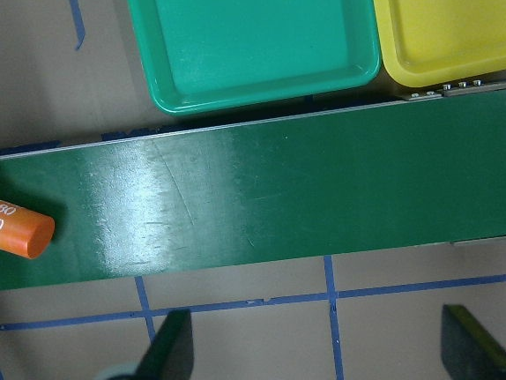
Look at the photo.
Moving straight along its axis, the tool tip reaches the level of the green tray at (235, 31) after 308 millimetres.
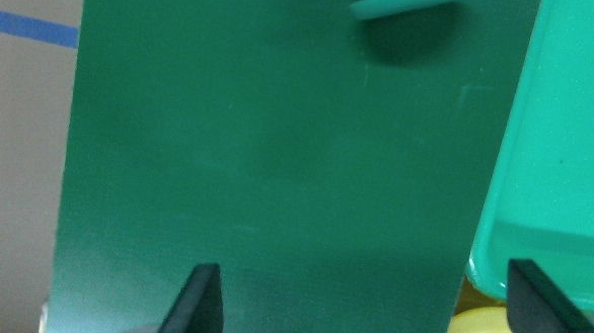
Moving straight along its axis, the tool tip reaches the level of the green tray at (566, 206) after 87 millimetres.
